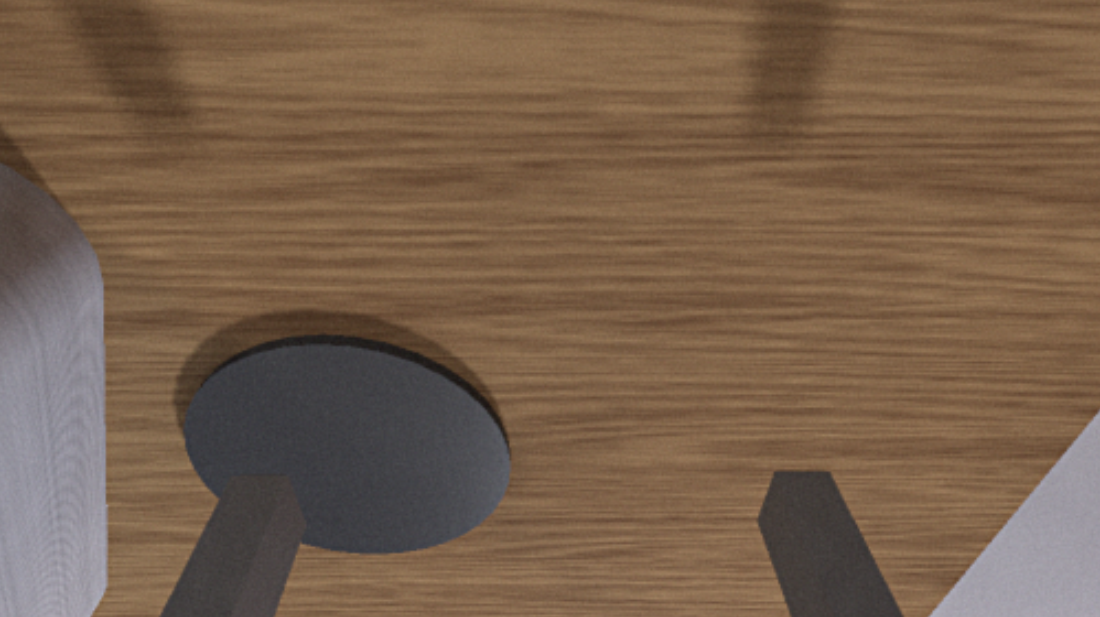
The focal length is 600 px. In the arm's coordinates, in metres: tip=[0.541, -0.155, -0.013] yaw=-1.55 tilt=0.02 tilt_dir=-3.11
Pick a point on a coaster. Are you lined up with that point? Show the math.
Coaster: pixel (353, 439)
Where the gripper would land: (532, 379)
Offset right in the picture ~ -0.049 m
Offset up in the picture ~ -0.018 m
Picture right, in the arm's axes = (cos(yaw), sin(yaw)) = (cos(-1.55), sin(-1.55)) = (0.021, -1.000)
Picture up, in the arm's axes = (-sin(yaw), cos(yaw)) = (1.000, 0.021)
Move = offset right * picture right + offset up * picture up = -0.049 * (0.021, -1.000) + (-0.018) * (1.000, 0.021) = (-0.019, 0.049) m
Target = tip + move = (0.541, -0.155) + (-0.019, 0.049) = (0.522, -0.106) m
Distance to move = sqrt((-0.019)**2 + 0.049**2) = 0.053 m
Lined up (within 0.02 m)? 0.053 >= 0.02, so no
